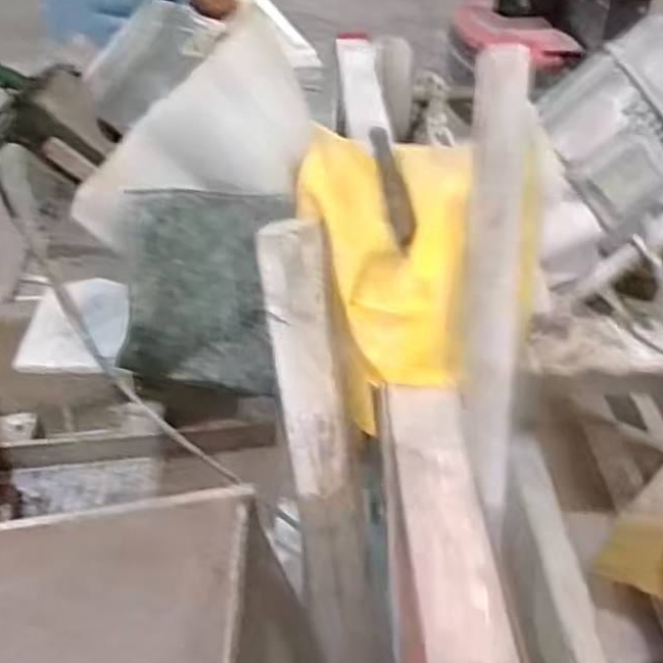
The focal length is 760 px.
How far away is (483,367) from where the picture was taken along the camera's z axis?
0.934 metres

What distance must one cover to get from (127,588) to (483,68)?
2.620ft

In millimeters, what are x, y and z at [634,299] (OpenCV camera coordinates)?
(442, -46, 1103)

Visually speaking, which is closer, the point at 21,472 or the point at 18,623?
the point at 18,623

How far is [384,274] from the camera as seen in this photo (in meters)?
0.899

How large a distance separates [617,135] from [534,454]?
1.540ft

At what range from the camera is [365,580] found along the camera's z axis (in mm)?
1035

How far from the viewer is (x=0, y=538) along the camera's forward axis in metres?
0.925

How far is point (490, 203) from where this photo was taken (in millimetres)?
883

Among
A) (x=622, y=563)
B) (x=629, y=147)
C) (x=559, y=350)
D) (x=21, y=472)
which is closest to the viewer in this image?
(x=629, y=147)

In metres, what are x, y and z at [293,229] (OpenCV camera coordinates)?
(-0.043, -0.116, 0.858)

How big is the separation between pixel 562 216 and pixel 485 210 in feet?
0.284

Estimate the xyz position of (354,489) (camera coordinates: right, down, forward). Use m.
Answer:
(0.031, 0.205, 0.986)

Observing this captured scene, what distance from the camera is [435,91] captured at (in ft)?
6.207

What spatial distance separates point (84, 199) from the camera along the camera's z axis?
31.26 inches

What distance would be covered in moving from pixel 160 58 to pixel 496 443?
596 mm

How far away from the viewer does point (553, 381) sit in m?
1.883

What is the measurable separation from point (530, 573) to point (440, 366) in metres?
0.375

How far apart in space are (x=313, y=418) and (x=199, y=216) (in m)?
0.276

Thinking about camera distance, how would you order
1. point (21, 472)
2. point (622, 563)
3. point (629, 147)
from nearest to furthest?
point (629, 147)
point (622, 563)
point (21, 472)

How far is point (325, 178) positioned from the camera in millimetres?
882

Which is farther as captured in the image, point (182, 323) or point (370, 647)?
point (370, 647)

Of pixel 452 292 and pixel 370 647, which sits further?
pixel 370 647
